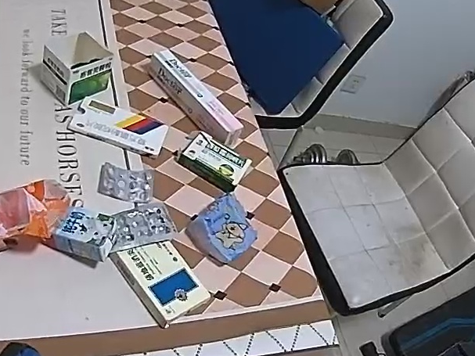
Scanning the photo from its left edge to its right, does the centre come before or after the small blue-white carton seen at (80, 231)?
after
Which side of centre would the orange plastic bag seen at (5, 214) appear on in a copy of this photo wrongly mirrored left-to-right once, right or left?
right
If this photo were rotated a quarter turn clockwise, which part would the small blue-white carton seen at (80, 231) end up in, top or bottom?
top
